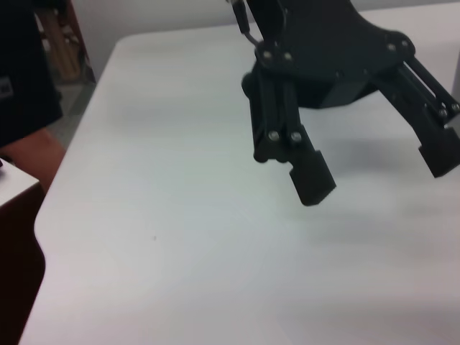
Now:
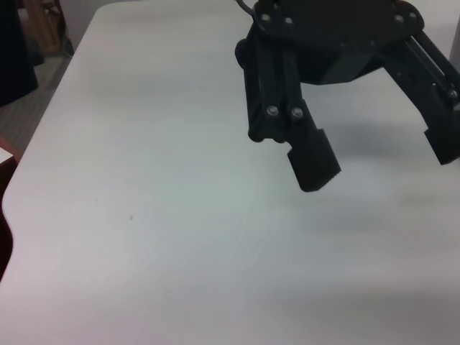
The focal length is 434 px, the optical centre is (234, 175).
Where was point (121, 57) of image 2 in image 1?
[138, 87]
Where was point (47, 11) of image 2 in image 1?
[67, 40]
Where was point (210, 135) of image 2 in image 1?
[221, 157]
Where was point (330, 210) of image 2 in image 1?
[333, 223]
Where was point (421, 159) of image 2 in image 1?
[419, 173]
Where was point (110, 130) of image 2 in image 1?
[129, 156]
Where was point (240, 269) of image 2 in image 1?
[250, 280]
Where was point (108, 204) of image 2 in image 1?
[129, 224]
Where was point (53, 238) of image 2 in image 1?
[81, 257]
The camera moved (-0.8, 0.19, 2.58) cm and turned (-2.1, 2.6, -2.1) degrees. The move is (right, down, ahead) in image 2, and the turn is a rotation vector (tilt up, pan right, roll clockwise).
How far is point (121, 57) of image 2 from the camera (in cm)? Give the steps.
Match in image 1: (138, 87)
Lens distortion: small
Corrected for the turn = (138, 87) rotated by (2.1, -2.6, 2.1) degrees = (120, 65)
Shift in y = 65 - 57 = 8 px, too small to triangulate
Depth ≈ 47.1 cm
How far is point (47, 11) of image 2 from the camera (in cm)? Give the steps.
Match in image 1: (67, 40)
Lens distortion: small
Corrected for the turn = (67, 40) rotated by (2.1, -2.6, 2.1) degrees = (47, 13)
Shift in y = 13 - 11 = 2 px, too small to triangulate
Depth ≈ 214.6 cm
